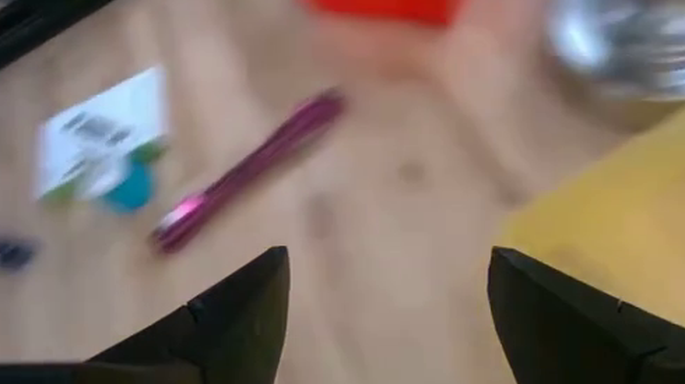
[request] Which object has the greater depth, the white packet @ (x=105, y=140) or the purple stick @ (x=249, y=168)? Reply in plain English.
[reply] Ranking the white packet @ (x=105, y=140) and the purple stick @ (x=249, y=168) by depth, the farther comes out as the white packet.
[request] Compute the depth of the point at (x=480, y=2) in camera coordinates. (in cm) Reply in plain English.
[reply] From where the picture was taken, the point at (x=480, y=2) is about 33.0 cm away.
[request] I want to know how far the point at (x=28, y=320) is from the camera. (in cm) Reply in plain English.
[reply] From the viewpoint of this photo, the point at (x=28, y=320) is 34.0 cm away.
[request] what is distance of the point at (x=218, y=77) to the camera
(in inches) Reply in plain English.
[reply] The range from the camera to the point at (x=218, y=77) is 15.2 in.
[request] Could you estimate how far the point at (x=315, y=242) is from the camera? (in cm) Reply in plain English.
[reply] The point at (x=315, y=242) sits 29.0 cm from the camera.
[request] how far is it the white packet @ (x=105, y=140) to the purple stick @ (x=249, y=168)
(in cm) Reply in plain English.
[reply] Straight-line distance, the white packet @ (x=105, y=140) to the purple stick @ (x=249, y=168): 14.1 cm.
